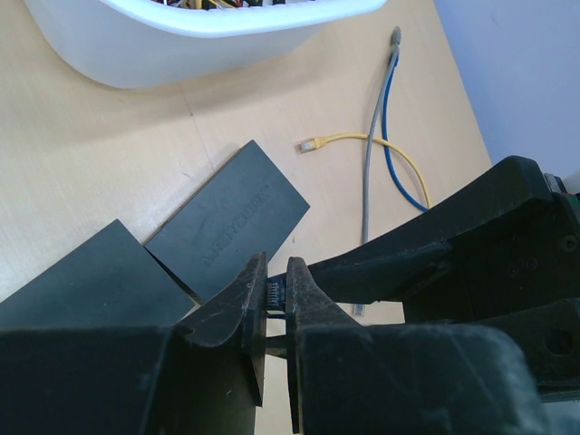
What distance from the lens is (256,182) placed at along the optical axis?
1.206ft

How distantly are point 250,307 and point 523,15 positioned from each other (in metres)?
0.787

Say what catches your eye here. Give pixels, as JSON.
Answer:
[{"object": "blue plug", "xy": [274, 295]}]

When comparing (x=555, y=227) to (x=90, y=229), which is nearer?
(x=555, y=227)

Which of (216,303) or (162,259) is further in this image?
(162,259)

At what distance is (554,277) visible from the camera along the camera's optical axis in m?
0.114

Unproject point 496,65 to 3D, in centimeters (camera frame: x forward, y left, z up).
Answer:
(68.2, -39.6, 30.5)

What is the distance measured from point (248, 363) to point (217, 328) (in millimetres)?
10

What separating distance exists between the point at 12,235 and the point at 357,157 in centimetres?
39.5

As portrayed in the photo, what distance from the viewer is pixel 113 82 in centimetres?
30.6

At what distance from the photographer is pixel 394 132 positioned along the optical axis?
0.557m

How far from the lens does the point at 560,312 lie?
0.325ft

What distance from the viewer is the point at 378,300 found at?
7.14 inches

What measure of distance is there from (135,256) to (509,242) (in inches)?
10.41

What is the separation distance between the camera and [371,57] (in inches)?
21.76

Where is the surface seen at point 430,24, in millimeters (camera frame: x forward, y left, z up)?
(679, -268, 384)

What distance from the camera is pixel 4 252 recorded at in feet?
0.855

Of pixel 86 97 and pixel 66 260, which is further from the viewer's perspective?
pixel 86 97
